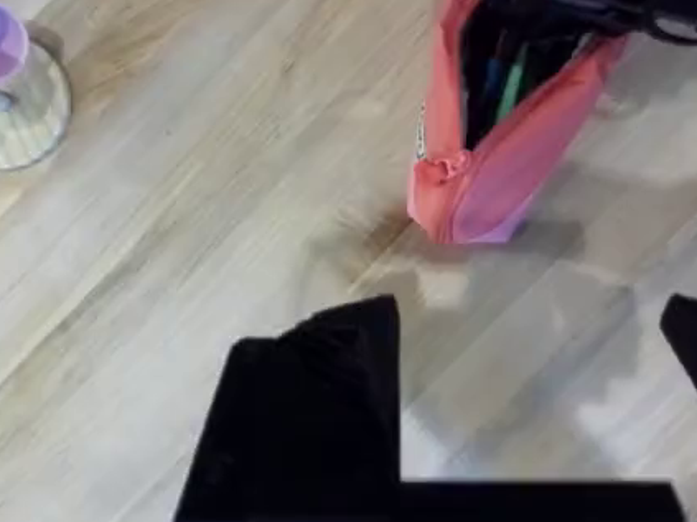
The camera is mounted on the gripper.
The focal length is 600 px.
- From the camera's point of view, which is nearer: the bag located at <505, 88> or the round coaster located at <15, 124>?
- The bag
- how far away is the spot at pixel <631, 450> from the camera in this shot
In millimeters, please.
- 405 mm
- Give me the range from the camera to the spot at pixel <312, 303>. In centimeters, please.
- 44.3 cm
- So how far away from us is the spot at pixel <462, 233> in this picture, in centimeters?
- 38.4 cm
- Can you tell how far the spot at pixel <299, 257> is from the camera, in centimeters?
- 44.5 cm
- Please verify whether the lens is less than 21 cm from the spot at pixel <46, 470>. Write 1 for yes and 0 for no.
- 0
